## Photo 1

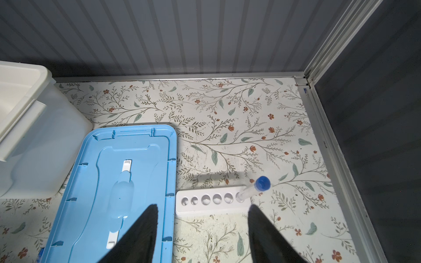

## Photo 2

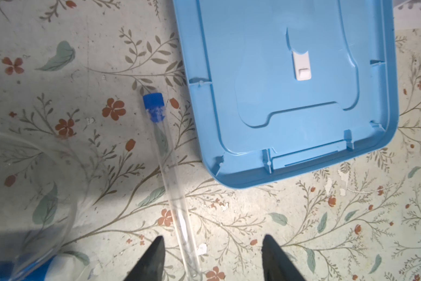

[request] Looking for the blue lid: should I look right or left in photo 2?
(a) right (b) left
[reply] a
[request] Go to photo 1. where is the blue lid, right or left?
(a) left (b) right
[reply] a
